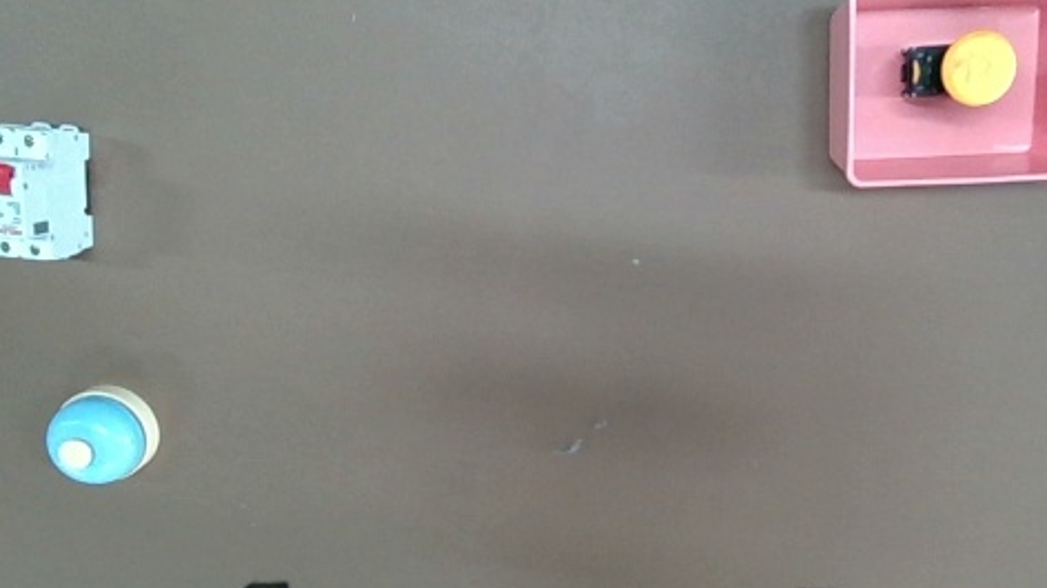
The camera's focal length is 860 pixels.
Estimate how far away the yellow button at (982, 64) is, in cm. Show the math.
Actual span ≈ 4.1 cm
Opposite edges: (951, 97), (1007, 40)
Span in the image = √((1007 - 951)² + (97 - 40)²) = 80 px
Depth = focal length · actual span / span in the image = 860 · 4.1 / 80 = 44.1 cm
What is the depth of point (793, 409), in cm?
58.0
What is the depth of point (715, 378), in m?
0.574
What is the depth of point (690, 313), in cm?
56.4
